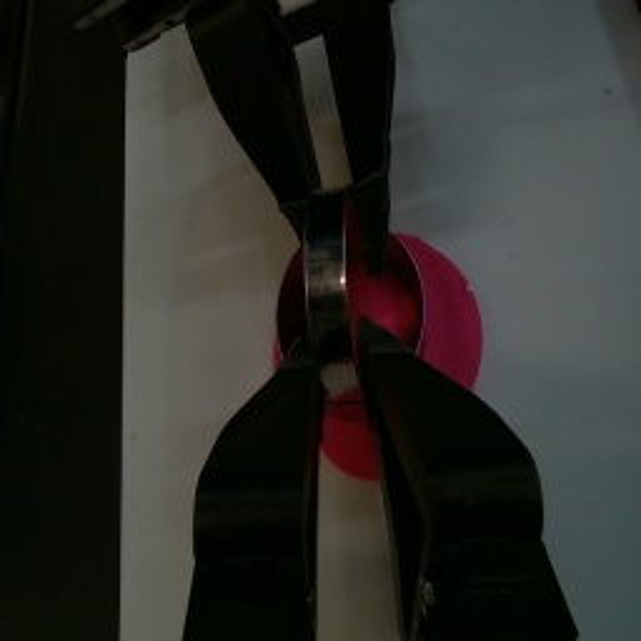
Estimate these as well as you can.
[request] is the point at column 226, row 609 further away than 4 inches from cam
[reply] No
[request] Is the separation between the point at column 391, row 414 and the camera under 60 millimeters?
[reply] No
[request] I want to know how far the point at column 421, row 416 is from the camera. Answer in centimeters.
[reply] The depth is 9.1 centimeters.
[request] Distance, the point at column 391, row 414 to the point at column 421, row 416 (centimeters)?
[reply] Looks like 1.0 centimeters.
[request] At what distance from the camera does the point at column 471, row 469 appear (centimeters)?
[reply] It's roughly 7.3 centimeters from the lens.
